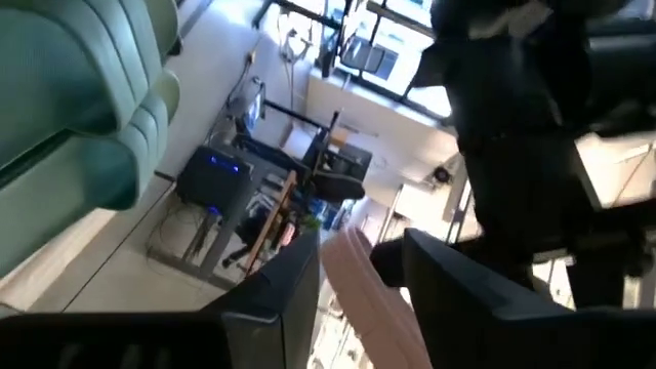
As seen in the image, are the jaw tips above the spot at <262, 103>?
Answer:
No.
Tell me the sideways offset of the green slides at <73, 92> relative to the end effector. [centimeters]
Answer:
19.1 cm to the left, more or less.
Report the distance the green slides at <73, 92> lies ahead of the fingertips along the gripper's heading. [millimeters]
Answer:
It's 138 mm.
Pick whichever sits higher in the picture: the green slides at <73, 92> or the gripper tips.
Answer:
The green slides at <73, 92> is higher in the picture.
